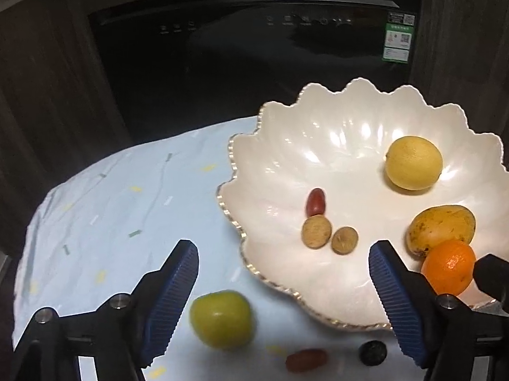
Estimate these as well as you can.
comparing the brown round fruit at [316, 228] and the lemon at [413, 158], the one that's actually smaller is the brown round fruit.
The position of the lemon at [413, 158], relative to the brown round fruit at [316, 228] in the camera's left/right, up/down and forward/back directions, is 0.10 m to the right, 0.06 m up and 0.02 m forward.
